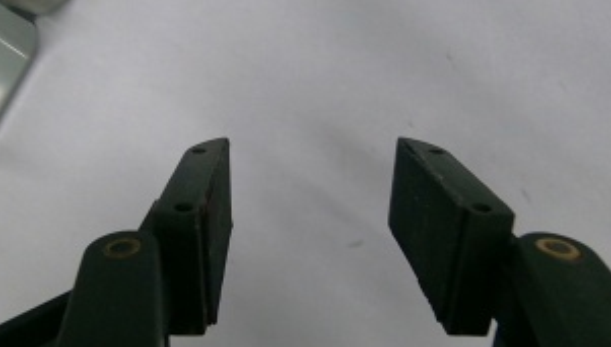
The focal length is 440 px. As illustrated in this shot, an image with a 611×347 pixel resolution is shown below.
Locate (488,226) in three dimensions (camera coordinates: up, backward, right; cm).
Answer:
(-0.9, -7.4, 3.0)

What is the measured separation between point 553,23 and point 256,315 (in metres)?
0.146

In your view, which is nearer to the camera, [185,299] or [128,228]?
[185,299]

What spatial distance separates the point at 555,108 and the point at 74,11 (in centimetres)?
17.2

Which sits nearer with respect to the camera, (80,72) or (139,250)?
(139,250)

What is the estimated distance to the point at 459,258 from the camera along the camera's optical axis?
0.252 ft

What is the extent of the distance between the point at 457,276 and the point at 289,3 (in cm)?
11.0

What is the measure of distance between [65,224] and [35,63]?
59 millimetres

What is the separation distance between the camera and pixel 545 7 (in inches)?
6.09

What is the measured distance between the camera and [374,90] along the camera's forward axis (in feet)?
0.507

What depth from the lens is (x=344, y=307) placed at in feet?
0.529

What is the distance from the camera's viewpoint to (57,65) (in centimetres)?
14.9

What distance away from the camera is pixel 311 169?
0.513 feet

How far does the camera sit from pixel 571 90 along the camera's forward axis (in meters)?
0.158

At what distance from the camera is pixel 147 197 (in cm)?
15.5

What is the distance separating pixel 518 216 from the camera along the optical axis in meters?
0.161

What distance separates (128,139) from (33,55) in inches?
1.78

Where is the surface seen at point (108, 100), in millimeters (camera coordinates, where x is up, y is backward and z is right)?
(26, -151, -70)

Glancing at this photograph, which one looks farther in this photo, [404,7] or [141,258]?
[404,7]

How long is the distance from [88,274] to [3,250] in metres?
0.124

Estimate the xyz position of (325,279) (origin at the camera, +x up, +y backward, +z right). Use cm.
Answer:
(-3.8, -16.0, 0.7)
